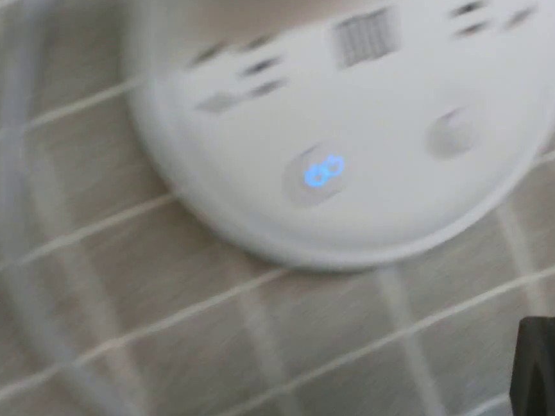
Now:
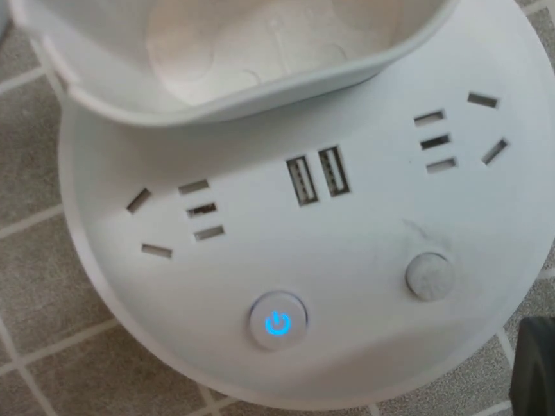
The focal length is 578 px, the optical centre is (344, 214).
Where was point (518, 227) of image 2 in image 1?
[528, 96]
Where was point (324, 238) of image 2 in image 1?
[364, 99]
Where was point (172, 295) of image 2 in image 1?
[230, 147]
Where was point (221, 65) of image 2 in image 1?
out of view
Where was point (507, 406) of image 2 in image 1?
[515, 279]
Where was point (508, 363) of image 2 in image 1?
[516, 239]
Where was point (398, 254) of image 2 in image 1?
[426, 115]
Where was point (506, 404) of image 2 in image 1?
[514, 278]
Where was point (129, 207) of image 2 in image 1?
[195, 66]
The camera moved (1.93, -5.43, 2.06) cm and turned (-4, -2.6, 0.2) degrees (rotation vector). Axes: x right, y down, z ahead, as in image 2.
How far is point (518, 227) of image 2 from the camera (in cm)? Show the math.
Match in image 1: (528, 96)
Lens distortion: small
Without the rotation = (528, 96) rotated by (4, 2.6, -0.2) degrees = (560, 50)
Disparity in y = 50 - 227 = -177 px
Pixels from centre = 50 - 214 = -164 px
Depth = (focal length · move down - pixels from centre · move ahead) / disparity = (578 · (-5.43) - (-164) · 2.06) / (-177) = (-3138.54 - (-337.84)) / (-177) = -2800.7 / (-177) = 15.8 cm
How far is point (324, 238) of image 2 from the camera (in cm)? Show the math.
Match in image 1: (364, 99)
Lens distortion: small
Without the rotation = (364, 99) rotated by (4, 2.6, -0.2) degrees = (390, 56)
Disparity in y = 56 - 238 = -182 px
Pixels from centre = 56 - 214 = -158 px
Depth = (focal length · move down - pixels from centre · move ahead) / disparity = (578 · (-5.43) - (-158) · 2.06) / (-182) = (-3138.54 - (-325.48)) / (-182) = -2813.06 / (-182) = 15.5 cm
